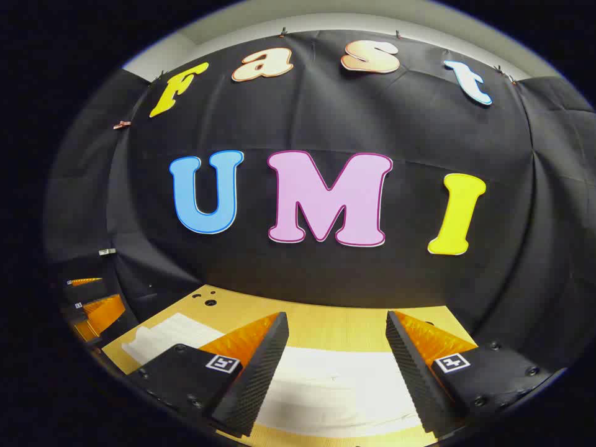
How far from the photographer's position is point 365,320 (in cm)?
61.9

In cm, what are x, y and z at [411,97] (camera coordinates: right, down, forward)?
(32.0, -45.0, 42.2)

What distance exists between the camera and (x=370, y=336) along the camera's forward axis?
51.9cm

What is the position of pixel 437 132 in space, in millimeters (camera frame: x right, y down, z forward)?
(404, -326, 438)

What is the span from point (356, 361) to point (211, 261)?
638mm

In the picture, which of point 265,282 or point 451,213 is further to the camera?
point 265,282

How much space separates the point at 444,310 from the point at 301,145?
879mm

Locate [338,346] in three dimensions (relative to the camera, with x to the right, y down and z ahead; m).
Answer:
(0.101, 0.421, 0.489)

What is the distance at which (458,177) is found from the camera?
457 mm

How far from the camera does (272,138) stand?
52.9 cm

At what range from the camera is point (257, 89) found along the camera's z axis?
49.1 centimetres

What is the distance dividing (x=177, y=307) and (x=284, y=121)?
887mm

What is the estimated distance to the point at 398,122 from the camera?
1.502 feet

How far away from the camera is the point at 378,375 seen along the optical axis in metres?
0.33

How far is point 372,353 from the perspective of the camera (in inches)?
16.73

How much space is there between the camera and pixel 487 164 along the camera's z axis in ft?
1.36

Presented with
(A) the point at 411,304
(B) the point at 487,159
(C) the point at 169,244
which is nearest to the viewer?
(B) the point at 487,159

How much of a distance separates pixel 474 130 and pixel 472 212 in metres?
0.33

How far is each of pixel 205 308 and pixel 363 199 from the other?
2.506 feet

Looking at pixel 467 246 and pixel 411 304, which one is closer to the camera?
pixel 467 246

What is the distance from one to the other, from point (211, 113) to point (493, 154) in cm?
98.7

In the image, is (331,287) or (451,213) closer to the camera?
(451,213)

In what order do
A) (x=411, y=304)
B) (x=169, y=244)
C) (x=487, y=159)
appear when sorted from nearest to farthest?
1. (x=487, y=159)
2. (x=411, y=304)
3. (x=169, y=244)
